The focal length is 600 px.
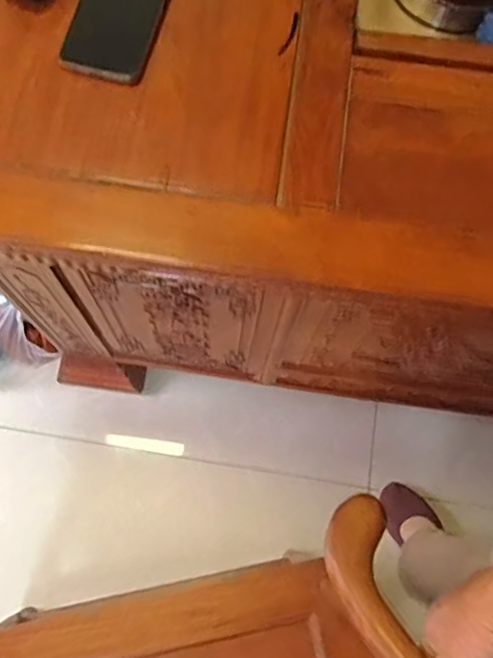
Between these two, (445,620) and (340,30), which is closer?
(445,620)

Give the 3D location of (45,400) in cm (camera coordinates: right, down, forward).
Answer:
(-39.6, 14.1, 115.8)

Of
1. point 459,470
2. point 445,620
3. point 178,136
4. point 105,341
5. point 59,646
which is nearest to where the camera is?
point 445,620

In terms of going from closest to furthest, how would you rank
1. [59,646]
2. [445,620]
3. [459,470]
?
[445,620]
[59,646]
[459,470]

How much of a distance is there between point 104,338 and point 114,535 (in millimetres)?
425

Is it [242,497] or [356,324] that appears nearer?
[356,324]

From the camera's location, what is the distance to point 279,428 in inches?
45.96

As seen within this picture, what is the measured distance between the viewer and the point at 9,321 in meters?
1.03

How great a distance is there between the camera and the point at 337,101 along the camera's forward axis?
56.9 centimetres

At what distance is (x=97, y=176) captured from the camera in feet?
1.73

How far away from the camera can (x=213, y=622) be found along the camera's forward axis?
2.290 ft

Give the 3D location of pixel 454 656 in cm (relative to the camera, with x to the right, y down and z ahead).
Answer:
(15.5, 24.4, 44.3)

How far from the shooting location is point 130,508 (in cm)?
113.5

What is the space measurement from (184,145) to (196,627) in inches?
21.29

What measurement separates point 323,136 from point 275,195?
0.251 feet

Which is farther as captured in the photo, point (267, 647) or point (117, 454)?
point (117, 454)

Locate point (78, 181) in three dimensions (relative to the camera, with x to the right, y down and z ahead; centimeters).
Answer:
(-14.8, -13.0, 52.4)

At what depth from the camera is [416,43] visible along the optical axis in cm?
60.8

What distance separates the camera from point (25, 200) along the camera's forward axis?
0.52 metres

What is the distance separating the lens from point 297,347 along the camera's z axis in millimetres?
843

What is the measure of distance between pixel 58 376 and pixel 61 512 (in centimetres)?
26.2

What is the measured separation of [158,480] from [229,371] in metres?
0.29

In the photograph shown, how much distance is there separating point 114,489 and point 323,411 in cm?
43.7
